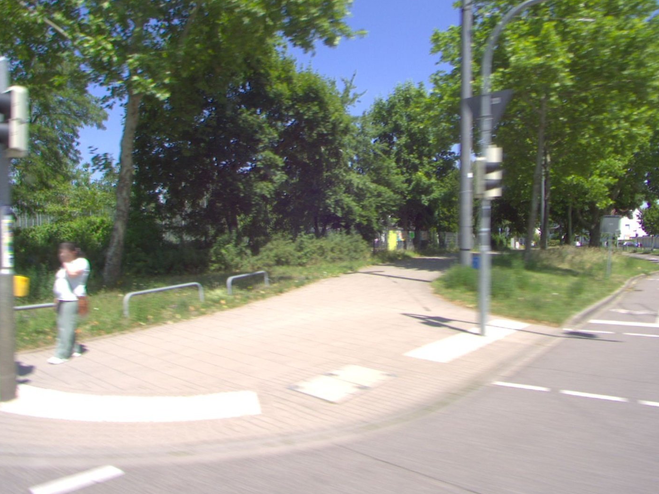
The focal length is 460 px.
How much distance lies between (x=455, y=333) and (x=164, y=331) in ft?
15.8

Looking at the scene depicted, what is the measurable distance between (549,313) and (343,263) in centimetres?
1086

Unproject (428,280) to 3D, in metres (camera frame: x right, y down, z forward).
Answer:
(3.15, 1.01, 14.88)

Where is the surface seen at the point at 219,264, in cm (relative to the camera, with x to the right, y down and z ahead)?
(-406, 64, 1695)

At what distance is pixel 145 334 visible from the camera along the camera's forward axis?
23.5 feet

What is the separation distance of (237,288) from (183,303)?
2.12 metres

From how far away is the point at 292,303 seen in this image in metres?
10.3

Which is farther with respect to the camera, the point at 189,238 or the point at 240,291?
the point at 189,238

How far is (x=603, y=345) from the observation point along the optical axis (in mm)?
7476

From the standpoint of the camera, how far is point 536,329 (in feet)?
28.5

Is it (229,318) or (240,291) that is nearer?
(229,318)

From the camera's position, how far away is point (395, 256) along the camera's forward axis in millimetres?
24229

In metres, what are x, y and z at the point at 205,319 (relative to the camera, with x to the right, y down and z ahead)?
(-2.27, 1.26, 8.37)

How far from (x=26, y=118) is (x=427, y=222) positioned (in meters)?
28.1

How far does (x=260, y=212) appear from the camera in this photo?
17.8 meters

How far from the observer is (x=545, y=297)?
38.0ft

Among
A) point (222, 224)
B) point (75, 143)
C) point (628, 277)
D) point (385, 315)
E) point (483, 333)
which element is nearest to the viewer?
point (483, 333)

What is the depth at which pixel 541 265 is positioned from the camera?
18.1m

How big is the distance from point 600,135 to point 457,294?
13.4m

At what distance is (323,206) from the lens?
70.1 feet

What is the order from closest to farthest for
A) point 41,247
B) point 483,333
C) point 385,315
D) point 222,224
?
1. point 483,333
2. point 385,315
3. point 41,247
4. point 222,224

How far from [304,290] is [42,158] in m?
15.9

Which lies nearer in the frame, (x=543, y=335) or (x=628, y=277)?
(x=543, y=335)
